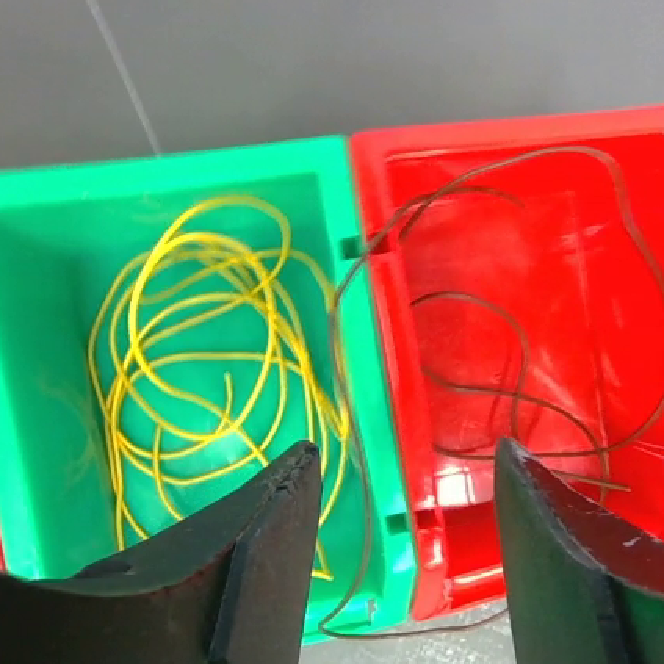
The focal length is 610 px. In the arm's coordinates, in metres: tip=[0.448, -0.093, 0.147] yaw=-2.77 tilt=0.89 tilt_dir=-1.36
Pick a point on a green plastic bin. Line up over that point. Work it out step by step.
Green plastic bin: at (36, 243)
Where the gripper would land: (377, 437)
Offset right in the picture ≈ -0.115 m
Offset up in the picture ≈ 0.066 m
Picture right, in the arm's axes = (cos(yaw), sin(yaw)) = (cos(-2.77), sin(-2.77)) = (-0.932, -0.363)
Picture up, in the arm's axes = (-sin(yaw), cos(yaw)) = (0.363, -0.932)
Move = offset right · picture right + offset up · picture up = -0.115 · (-0.932, -0.363) + 0.066 · (0.363, -0.932) = (0.131, -0.020) m
New position = tip + move = (0.448, -0.093) + (0.131, -0.020) = (0.579, -0.113) m
Distance to move = √(0.131² + (-0.020)²) = 0.133 m
Lined up before the move (within 0.02 m)? 0.133 ≥ 0.02, so no
